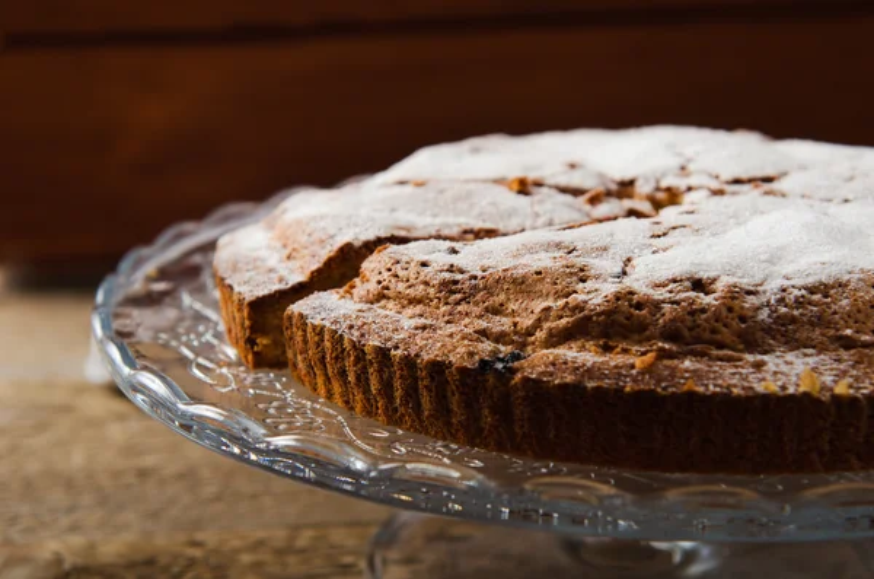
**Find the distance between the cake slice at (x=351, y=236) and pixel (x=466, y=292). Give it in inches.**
2.0 inches

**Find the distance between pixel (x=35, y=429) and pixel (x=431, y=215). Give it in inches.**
6.8 inches

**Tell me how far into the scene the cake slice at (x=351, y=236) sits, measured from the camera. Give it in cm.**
42.9 centimetres

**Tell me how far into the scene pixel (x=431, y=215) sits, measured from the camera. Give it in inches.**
17.5 inches

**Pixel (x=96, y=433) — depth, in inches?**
20.8 inches

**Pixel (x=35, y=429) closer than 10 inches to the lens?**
no

